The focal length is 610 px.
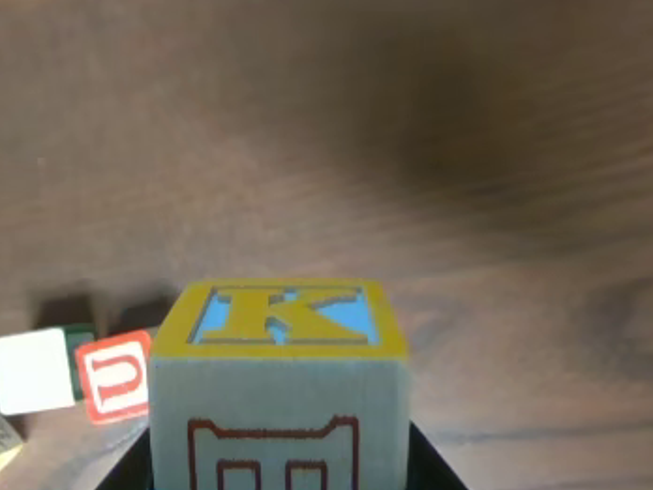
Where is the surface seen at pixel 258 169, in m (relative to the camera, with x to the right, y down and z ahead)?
(-0.029, -0.031, 0.255)

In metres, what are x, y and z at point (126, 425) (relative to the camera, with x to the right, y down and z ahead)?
(-0.085, 0.077, 0.251)

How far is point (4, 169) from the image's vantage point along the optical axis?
0.262m

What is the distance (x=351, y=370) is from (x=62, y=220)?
0.730 ft

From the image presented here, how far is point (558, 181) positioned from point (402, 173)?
60mm

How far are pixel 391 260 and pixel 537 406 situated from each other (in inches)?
3.14

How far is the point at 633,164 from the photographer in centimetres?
24.8

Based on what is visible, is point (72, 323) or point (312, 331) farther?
point (72, 323)

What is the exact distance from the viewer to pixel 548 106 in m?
0.251

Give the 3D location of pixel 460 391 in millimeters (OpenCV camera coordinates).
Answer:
(52, 58, 245)

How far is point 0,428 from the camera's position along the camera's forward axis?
245mm

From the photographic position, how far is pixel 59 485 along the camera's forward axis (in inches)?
9.89

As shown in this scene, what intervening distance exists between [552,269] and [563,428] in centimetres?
6.2

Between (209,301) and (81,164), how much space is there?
0.199 meters

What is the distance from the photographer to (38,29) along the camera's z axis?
26.6cm

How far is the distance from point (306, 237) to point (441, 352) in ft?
0.232

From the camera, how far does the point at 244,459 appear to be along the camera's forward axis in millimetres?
73

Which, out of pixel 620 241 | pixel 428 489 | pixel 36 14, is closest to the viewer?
pixel 428 489

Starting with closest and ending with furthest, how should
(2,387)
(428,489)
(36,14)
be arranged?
(428,489)
(2,387)
(36,14)

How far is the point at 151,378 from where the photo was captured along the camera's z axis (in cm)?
7.2

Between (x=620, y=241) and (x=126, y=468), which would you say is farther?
(x=620, y=241)

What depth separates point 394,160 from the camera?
9.95 inches

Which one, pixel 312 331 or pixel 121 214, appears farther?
pixel 121 214
